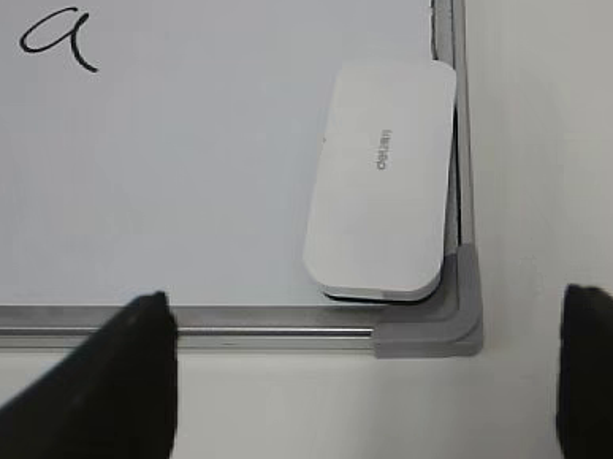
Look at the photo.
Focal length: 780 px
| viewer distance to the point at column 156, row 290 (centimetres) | 35 |
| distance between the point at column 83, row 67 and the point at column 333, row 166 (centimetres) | 17 |
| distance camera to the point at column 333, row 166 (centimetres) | 36 |
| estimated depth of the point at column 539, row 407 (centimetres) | 31 |
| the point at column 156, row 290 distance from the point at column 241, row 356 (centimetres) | 5 |
